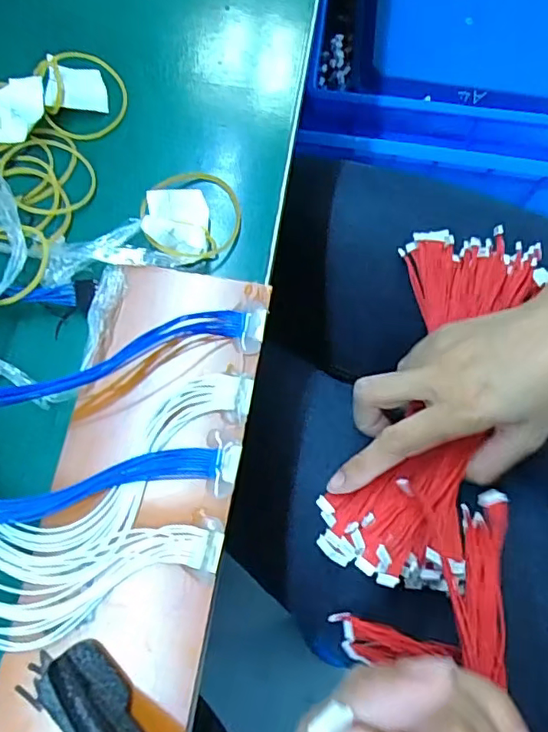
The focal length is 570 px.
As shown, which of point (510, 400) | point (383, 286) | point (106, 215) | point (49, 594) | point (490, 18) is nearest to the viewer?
point (49, 594)

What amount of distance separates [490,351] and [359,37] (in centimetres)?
58.5

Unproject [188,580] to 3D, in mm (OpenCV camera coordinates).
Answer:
(-33, 83, 224)

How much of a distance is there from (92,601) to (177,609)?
1.28 inches

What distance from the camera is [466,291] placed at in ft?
1.287

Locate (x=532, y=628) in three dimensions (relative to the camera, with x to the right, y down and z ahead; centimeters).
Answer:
(14.7, 14.9, 32.9)

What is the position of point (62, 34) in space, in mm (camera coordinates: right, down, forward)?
(-193, -303, 510)

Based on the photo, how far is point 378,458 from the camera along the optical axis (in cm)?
32.8

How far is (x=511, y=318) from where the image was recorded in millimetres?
344

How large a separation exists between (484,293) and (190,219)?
0.724 feet

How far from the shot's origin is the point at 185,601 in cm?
22.3

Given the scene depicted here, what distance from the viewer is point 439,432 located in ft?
1.057

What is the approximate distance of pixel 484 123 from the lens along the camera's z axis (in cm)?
67.2

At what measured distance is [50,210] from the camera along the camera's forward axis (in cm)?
27.4

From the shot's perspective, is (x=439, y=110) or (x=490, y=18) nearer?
(x=439, y=110)

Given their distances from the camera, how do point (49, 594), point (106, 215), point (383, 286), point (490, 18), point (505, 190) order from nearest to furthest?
point (49, 594)
point (106, 215)
point (383, 286)
point (505, 190)
point (490, 18)

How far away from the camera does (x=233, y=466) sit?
23.5 cm

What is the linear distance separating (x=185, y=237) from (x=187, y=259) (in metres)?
0.011

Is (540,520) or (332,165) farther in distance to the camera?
(332,165)

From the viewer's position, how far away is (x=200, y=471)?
0.234 m

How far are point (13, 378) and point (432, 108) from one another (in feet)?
1.986

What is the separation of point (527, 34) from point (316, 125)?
374mm
